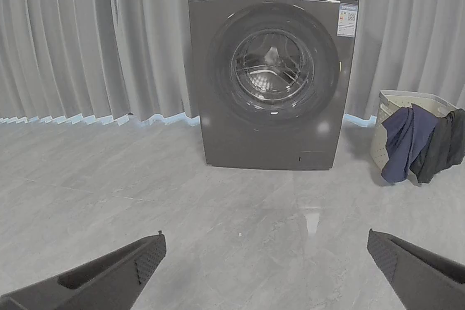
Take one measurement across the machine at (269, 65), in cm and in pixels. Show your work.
Actual size ≈ 59.0 cm
Endpoints: (192, 63), (350, 68)
Size in pixels = √((350 − 192)² + (68 − 63)²) = 158 px
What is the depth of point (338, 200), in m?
0.833
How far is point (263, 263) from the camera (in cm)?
59.9
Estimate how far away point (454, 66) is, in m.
1.224
